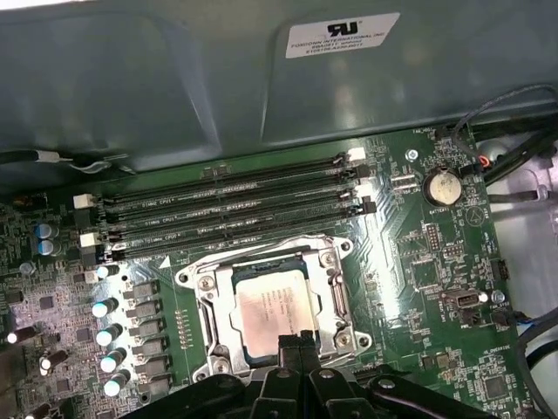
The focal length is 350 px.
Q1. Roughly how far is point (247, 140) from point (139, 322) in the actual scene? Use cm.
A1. Around 11.5 cm.

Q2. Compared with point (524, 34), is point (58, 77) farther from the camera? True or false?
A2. False.

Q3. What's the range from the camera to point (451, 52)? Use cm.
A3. Around 12.1 cm.

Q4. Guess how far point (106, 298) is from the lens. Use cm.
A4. Around 19.0 cm.

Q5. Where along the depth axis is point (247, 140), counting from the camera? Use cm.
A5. Around 18.4 cm.

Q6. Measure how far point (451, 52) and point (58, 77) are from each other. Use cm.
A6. Around 12.5 cm.

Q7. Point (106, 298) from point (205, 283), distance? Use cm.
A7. Around 5.5 cm.

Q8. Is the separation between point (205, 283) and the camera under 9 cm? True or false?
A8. False.

